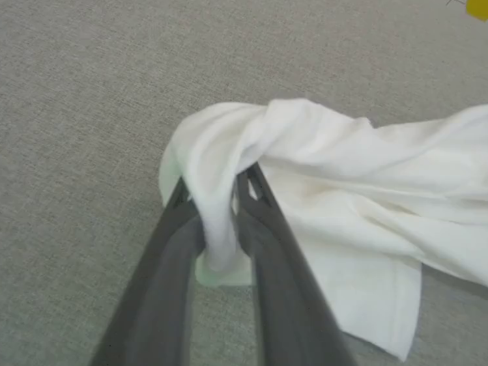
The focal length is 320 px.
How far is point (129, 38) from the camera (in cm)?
22.2
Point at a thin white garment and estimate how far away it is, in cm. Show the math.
Position in the image: (469, 193)
Endpoints: (391, 353), (396, 124)
Apparent span = sqrt((396 - 391)^2 + (353 - 124)^2) = 229 px
Actual span ≈ 11.2 cm
Depth = focal length * actual span / apparent span = 320 * 11.2 / 229 = 15.7 cm
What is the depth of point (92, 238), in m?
0.151
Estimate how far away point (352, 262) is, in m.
0.158
